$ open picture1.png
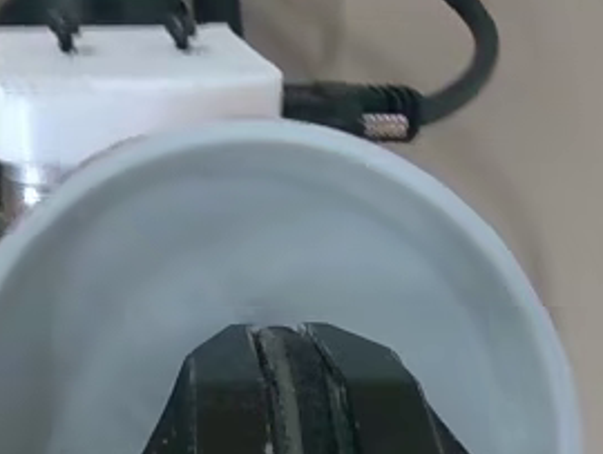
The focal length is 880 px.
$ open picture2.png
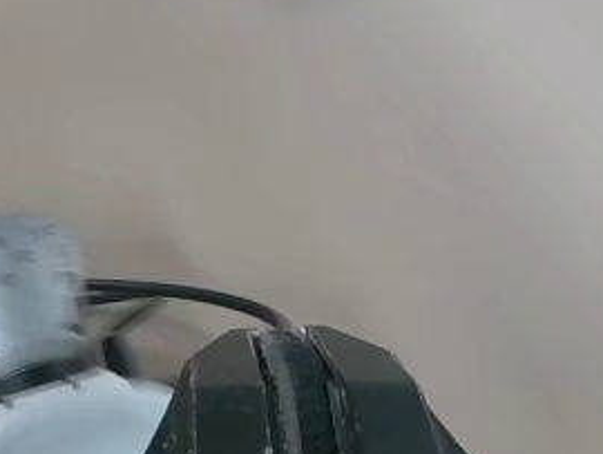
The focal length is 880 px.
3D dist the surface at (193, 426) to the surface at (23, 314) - 21.9 cm
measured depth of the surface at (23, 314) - 27.5 cm
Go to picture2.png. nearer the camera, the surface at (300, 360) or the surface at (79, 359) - the surface at (300, 360)
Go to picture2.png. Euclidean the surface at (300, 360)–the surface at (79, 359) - 21.5 cm
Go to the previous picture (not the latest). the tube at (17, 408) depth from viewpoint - 9.1 cm
